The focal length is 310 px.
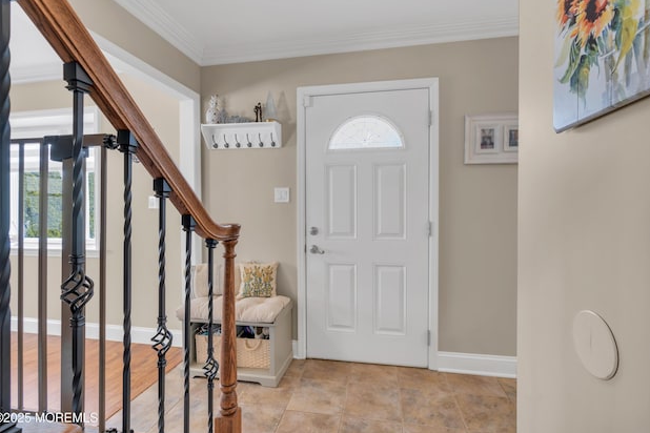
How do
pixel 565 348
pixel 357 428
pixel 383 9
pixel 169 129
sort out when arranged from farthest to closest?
pixel 169 129, pixel 383 9, pixel 357 428, pixel 565 348

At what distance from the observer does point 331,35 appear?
2.35m

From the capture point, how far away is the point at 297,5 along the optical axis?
79.7 inches

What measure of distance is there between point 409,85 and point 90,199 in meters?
2.93

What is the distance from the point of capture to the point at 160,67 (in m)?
2.22

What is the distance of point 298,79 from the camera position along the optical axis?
97.9 inches

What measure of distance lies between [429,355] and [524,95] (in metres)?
1.94

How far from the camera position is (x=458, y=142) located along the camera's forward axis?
227 cm

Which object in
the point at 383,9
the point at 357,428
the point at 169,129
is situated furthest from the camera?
the point at 169,129

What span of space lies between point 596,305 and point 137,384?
2.57 metres

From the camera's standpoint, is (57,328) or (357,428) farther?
(57,328)

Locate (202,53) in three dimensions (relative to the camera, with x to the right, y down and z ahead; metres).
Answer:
(-1.02, -1.36, 2.59)

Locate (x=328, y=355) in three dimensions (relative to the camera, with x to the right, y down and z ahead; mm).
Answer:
(31, 1103, 2473)

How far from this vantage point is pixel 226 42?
8.13 feet

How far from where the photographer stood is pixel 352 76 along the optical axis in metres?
2.41

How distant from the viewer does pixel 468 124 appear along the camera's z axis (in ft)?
7.33

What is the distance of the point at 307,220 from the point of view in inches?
97.9

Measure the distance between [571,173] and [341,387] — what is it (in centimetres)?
189

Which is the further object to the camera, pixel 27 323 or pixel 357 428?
pixel 27 323

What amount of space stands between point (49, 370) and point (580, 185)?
3.34 metres

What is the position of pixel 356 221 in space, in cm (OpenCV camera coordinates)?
(24, 4, 242)

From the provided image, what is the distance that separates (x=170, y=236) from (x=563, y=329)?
9.03 ft

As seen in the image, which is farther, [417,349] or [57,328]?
[57,328]
